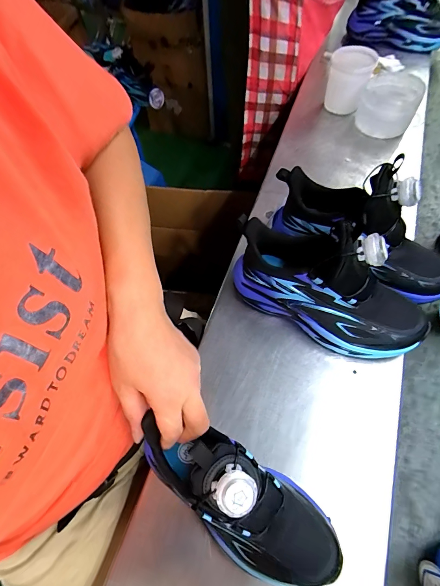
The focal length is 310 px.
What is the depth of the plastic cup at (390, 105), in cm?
55.6
